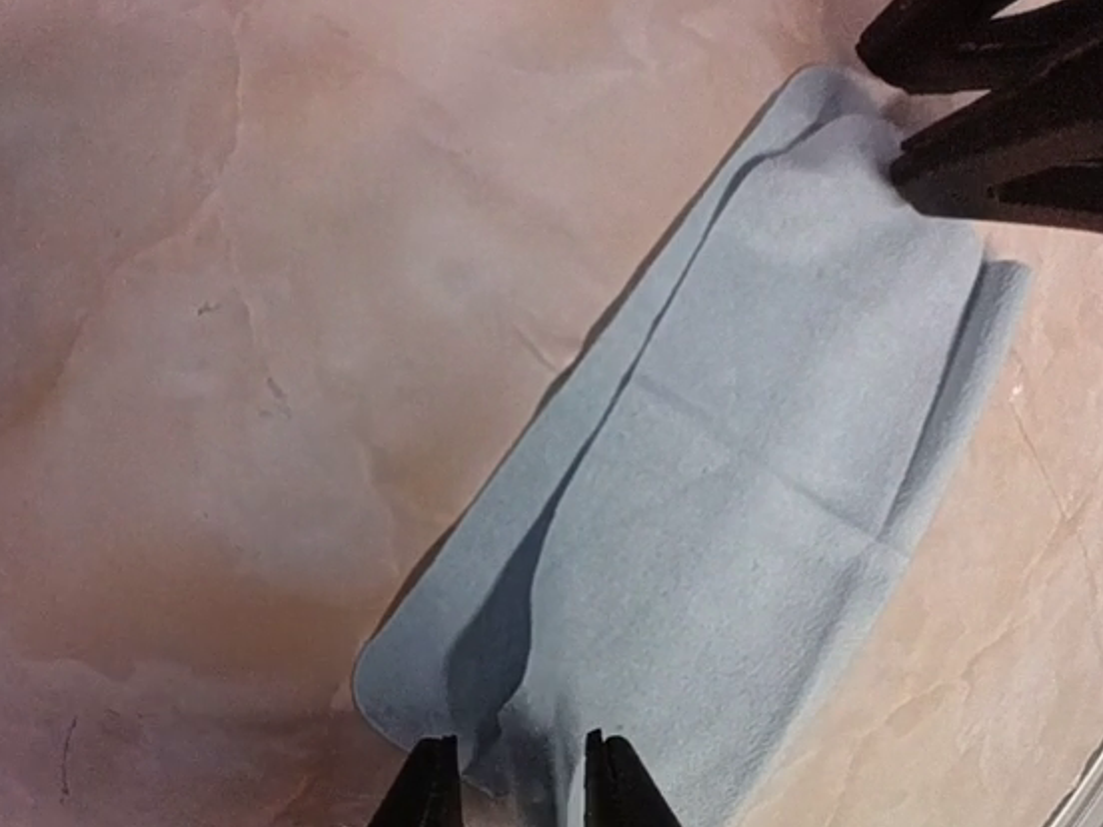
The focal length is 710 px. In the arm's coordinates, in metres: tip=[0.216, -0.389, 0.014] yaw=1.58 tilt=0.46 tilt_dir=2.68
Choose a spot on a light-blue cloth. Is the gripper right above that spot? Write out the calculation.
Light-blue cloth: pixel (686, 546)
Where the gripper would land: (510, 740)
Gap right in the picture ≈ 0.028 m
Gap up in the picture ≈ 0.030 m
Picture right, in the arm's axes = (cos(yaw), sin(yaw)) = (cos(1.58), sin(1.58)) = (-0.009, 1.000)
Picture up, in the arm's axes = (-sin(yaw), cos(yaw)) = (-1.000, -0.009)
Move = gap right × picture right + gap up × picture up = 0.028 × (-0.009, 1.000) + 0.030 × (-1.000, -0.009) = (-0.030, 0.028) m
Target = tip + move = (0.216, -0.389) + (-0.030, 0.028) = (0.186, -0.361) m
Distance to move = √((-0.030)² + 0.028²) = 0.041 m
Lined up (within 0.02 m)? 0.041 ≥ 0.02, so no
